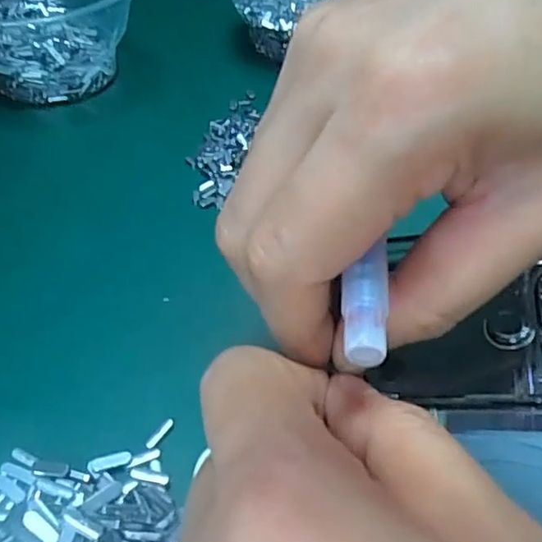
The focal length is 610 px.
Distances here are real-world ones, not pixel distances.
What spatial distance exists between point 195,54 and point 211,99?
0.053m

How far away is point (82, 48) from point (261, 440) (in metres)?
0.307

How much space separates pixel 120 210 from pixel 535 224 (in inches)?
9.40

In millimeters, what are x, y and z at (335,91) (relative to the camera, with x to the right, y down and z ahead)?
(12, -34, 116)

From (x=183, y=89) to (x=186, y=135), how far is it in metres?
0.039

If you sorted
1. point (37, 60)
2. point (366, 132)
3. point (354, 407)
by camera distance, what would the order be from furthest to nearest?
point (37, 60) > point (354, 407) > point (366, 132)

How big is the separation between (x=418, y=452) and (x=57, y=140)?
0.864 feet

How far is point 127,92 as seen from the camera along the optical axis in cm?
34.0

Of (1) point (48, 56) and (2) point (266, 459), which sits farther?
(1) point (48, 56)

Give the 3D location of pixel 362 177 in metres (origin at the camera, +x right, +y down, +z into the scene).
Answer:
(0.017, -0.017, 0.111)

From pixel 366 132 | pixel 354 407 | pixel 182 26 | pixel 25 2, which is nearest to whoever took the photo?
pixel 366 132

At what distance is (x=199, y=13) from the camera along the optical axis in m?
0.410

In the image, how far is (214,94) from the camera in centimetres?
33.9

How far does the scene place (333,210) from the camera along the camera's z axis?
0.378ft

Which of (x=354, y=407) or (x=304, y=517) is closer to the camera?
(x=304, y=517)

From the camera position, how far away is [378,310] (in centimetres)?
12.3

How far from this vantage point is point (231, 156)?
0.930 ft

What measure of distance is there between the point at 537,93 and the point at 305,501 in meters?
0.081

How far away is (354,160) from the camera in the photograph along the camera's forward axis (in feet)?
0.362

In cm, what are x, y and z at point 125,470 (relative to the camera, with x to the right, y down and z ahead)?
(-4.4, 6.0, 18.1)

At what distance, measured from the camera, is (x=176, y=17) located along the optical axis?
16.05 inches

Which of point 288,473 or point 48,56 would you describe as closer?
point 288,473

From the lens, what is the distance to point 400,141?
4.20 inches
